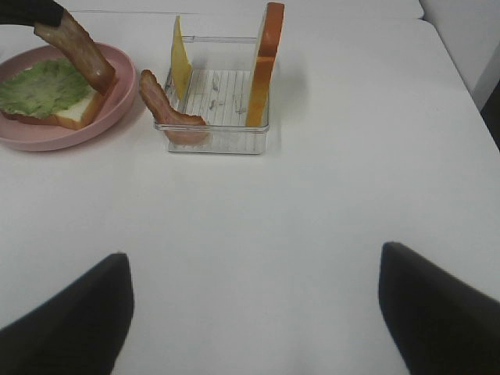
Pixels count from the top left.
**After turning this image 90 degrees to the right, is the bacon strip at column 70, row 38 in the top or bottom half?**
top

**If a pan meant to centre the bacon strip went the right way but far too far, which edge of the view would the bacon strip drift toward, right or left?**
right

